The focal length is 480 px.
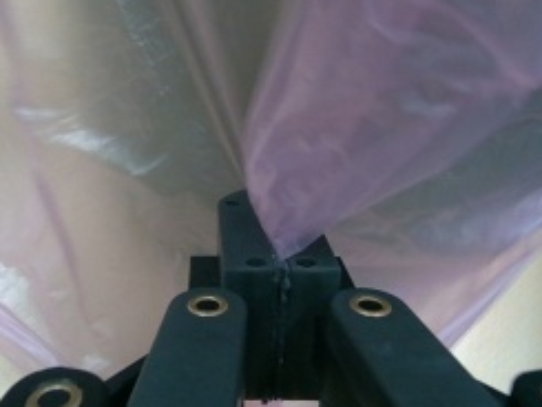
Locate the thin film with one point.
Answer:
(417, 102)

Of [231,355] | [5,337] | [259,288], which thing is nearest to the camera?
[231,355]

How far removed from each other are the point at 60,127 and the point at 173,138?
0.130 ft

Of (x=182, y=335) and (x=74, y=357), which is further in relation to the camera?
(x=74, y=357)

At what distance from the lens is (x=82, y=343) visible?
159mm

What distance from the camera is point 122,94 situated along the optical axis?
166mm

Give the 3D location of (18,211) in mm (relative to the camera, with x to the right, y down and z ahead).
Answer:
(-88, 3, 159)

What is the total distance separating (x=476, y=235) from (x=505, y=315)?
0.132ft

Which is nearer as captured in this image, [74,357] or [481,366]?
[74,357]

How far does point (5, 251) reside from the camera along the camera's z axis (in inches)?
6.23

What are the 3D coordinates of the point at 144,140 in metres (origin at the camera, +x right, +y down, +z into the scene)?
(-0.045, -0.022, 0.167)

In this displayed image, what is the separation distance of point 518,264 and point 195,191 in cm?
13.7

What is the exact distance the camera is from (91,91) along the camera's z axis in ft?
0.541

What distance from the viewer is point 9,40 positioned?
160mm

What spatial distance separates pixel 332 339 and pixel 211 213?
0.101m

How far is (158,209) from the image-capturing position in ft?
0.547

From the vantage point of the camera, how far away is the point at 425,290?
187 millimetres

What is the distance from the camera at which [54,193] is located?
6.34 inches
